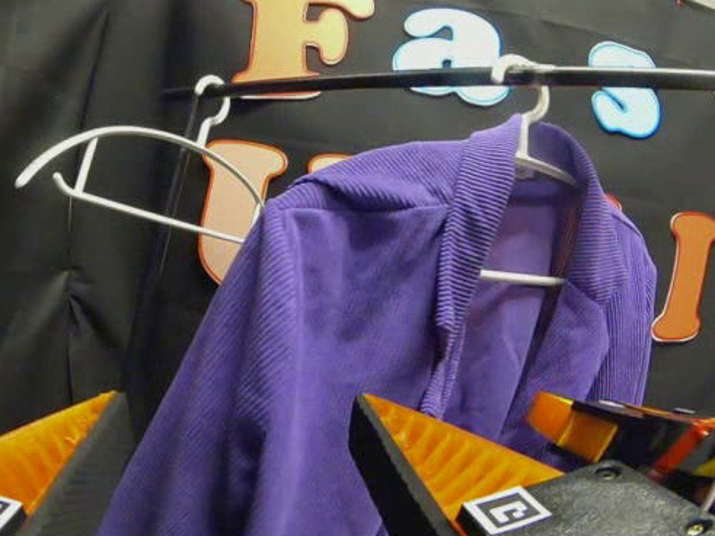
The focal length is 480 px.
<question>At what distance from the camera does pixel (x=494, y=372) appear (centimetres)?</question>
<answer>In camera coordinates, pixel (x=494, y=372) has a depth of 31.5 cm.</answer>
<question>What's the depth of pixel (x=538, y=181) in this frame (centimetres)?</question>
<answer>The depth of pixel (x=538, y=181) is 31.8 cm.</answer>
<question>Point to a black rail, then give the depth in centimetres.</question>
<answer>(x=628, y=79), 27.3 cm</answer>
